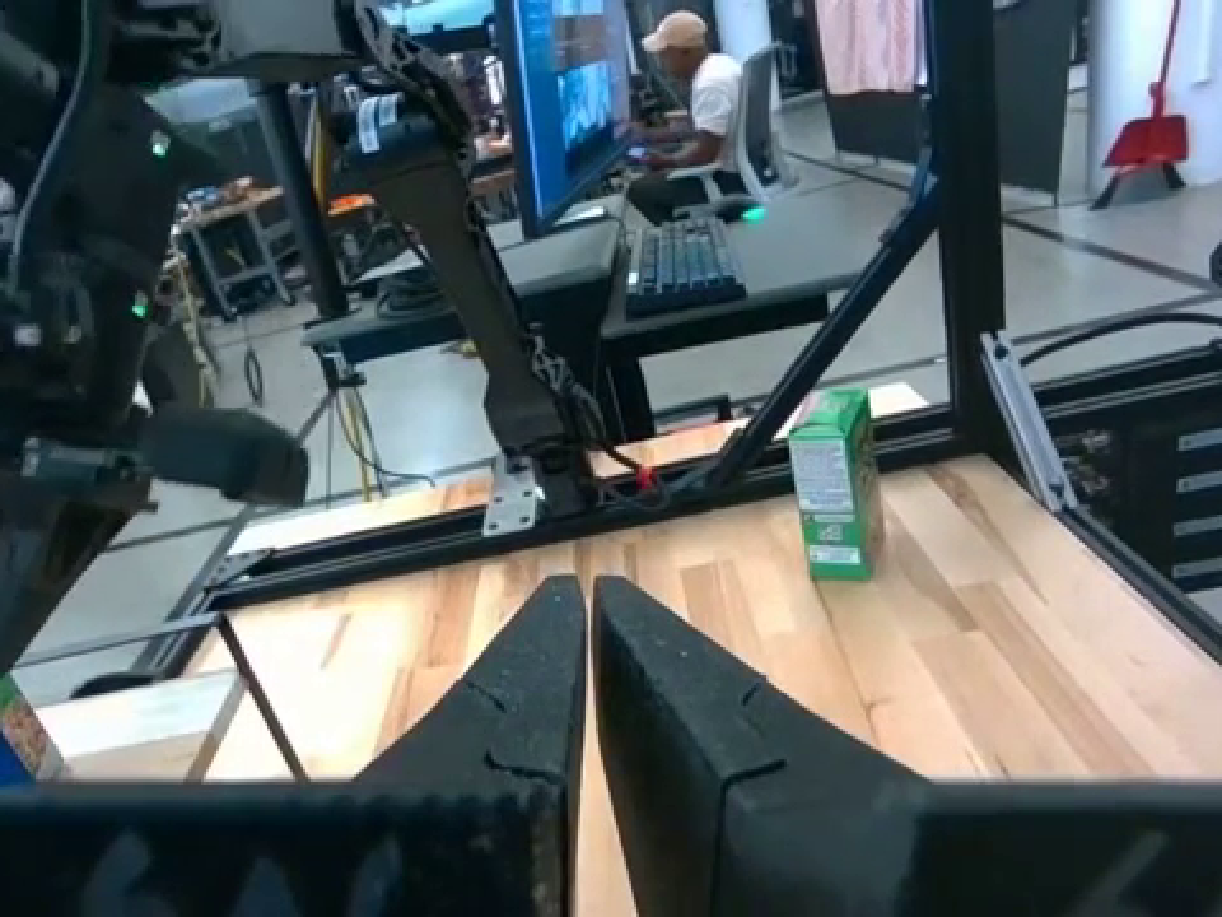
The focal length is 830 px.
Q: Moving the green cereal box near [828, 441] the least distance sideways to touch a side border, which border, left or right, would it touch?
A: right
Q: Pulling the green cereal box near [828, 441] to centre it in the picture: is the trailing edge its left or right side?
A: right
